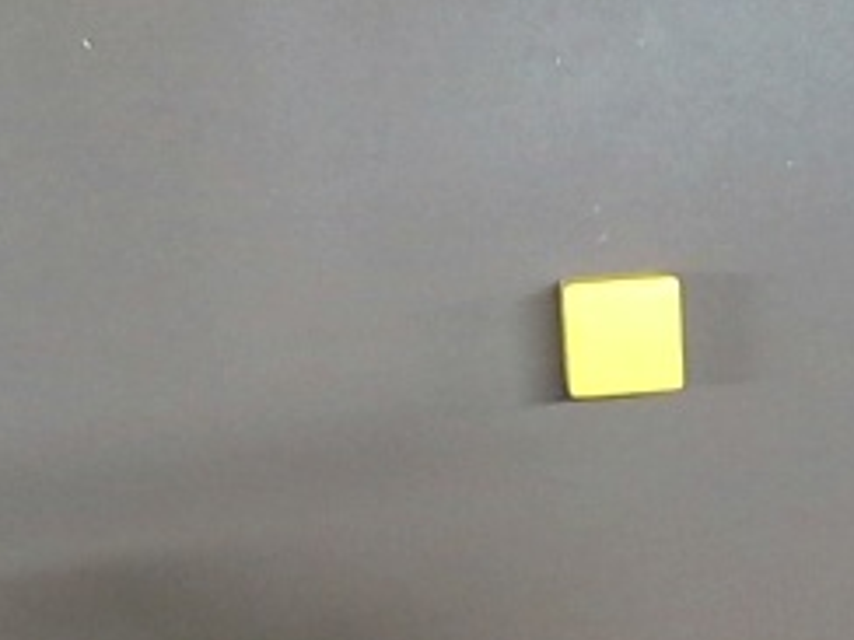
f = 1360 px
the yellow block est. width: 5 cm
distance from camera to the yellow block: 60 cm
